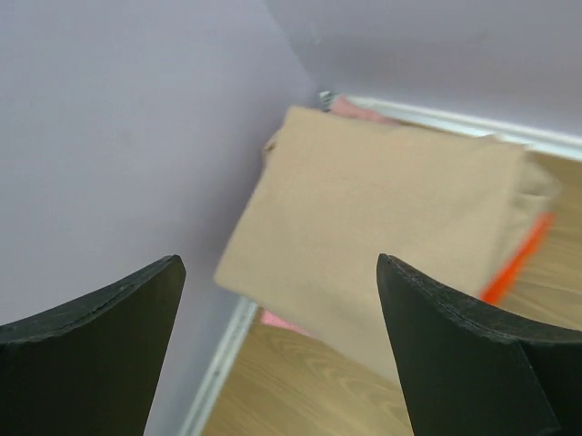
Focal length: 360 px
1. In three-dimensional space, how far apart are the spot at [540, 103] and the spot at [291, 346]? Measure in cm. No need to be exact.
38 centimeters.
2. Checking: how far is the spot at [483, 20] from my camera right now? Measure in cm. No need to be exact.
29 centimeters.
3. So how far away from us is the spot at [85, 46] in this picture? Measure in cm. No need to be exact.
26 centimeters.
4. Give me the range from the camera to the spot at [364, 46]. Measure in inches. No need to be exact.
15 inches.
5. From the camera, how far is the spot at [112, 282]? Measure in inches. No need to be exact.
14 inches.
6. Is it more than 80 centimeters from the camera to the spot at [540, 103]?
No.
